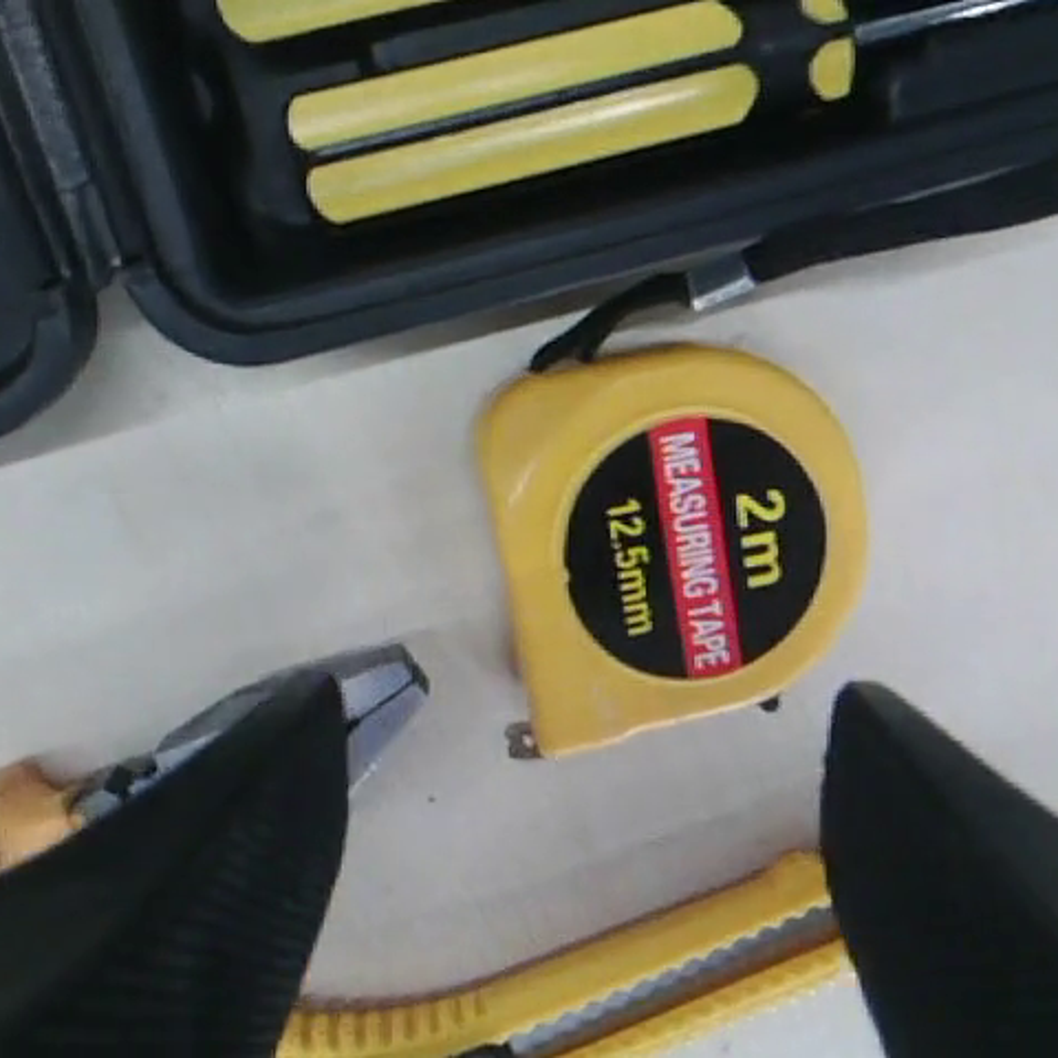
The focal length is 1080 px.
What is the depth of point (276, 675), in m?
0.176
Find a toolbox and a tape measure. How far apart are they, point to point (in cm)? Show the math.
Toolbox: at (289, 175), depth ≈ 14.5 cm
Tape measure: at (677, 505), depth ≈ 16.2 cm
Offset across the image ≈ 6.9 cm
Depth offset = 16.2 − 14.5 = 1.7 cm
Distance = √(offset across the image² + depth offset²) = √(6.9² + 1.7²) = 7.1 cm
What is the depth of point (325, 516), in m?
0.174
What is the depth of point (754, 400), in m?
0.162
